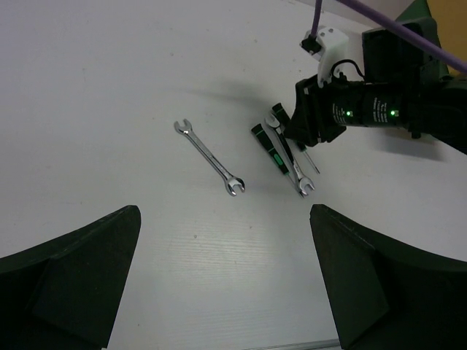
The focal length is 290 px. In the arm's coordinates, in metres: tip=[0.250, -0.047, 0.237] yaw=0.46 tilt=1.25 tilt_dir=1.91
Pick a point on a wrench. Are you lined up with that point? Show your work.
Wrench: pixel (232, 181)
Spot straight below the gripper: (166, 252)
Error right in the image: about 0.089 m
Error up in the image: about 0.105 m
Image right, in the arm's axes = (cos(yaw), sin(yaw)) = (cos(0.46), sin(0.46)) = (0.896, 0.444)
Image up, in the arm's axes = (-sin(yaw), cos(yaw)) = (-0.444, 0.896)
Move = error right * image right + error up * image up = 0.089 * (0.896, 0.444) + 0.105 * (-0.444, 0.896) = (0.033, 0.134) m
Goal = tip + move = (0.250, -0.047) + (0.033, 0.134) = (0.283, 0.087) m
Length of the move = sqrt(0.033^2 + 0.134^2) = 0.138 m
Lined up (within 0.02 m)? 0.138 >= 0.02, so no
